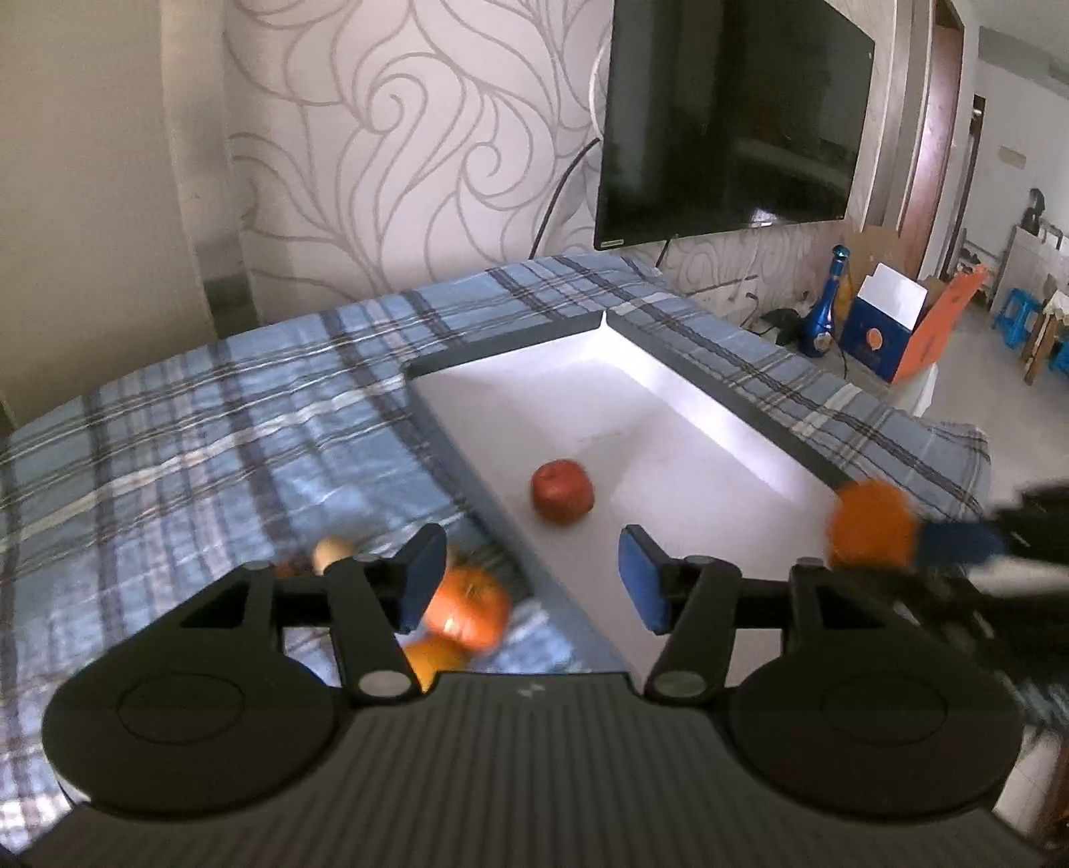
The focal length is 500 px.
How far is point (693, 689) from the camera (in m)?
0.060
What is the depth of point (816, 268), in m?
1.325
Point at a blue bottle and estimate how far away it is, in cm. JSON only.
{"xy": [818, 326], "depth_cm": 113.2}
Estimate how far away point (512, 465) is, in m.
0.306
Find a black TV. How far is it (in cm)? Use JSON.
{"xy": [736, 107], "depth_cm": 65.9}
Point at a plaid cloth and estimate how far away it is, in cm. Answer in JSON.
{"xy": [258, 444], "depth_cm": 31.6}
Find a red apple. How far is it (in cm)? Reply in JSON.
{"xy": [562, 489], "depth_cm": 25.2}
